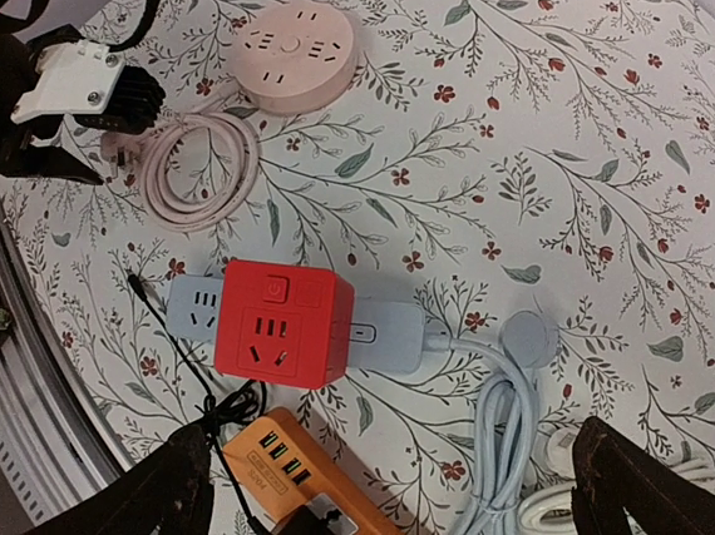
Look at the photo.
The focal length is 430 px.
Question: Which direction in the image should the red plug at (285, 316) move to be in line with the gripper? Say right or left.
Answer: Right

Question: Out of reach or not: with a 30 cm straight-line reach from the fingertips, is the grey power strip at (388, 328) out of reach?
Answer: No

